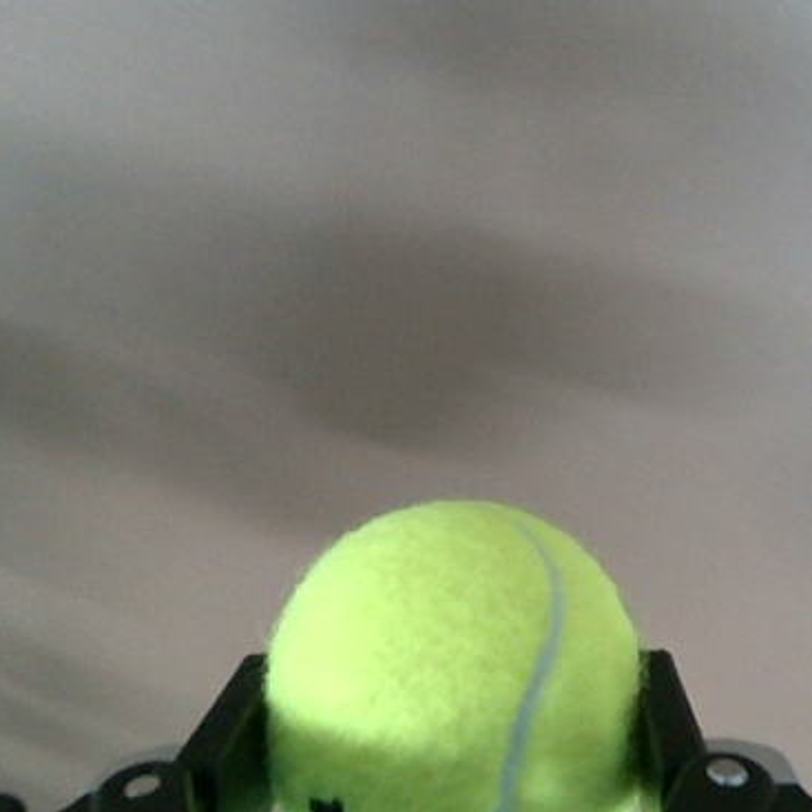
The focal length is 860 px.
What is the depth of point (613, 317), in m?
0.263
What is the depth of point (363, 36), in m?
0.245
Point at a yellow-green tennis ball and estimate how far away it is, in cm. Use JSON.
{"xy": [456, 653], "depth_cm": 12.1}
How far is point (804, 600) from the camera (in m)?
0.290
